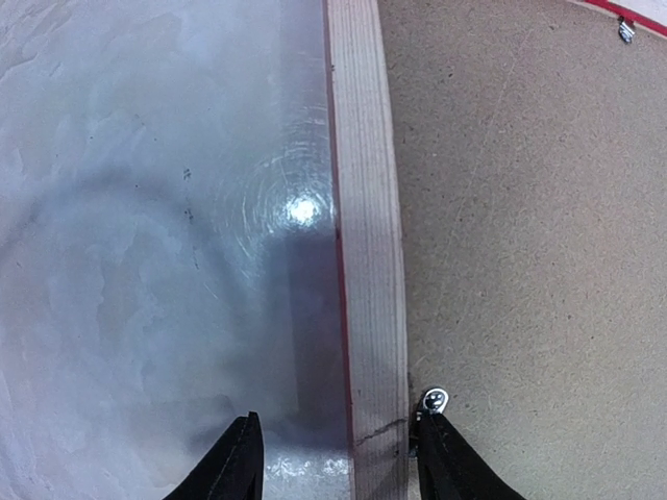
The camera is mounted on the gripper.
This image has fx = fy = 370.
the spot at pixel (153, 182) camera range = 106 mm
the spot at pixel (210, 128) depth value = 107 mm
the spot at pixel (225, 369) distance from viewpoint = 107 mm
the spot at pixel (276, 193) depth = 108 mm
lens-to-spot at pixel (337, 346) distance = 109 mm
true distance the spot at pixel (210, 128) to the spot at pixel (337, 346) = 78 mm
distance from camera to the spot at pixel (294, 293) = 108 mm
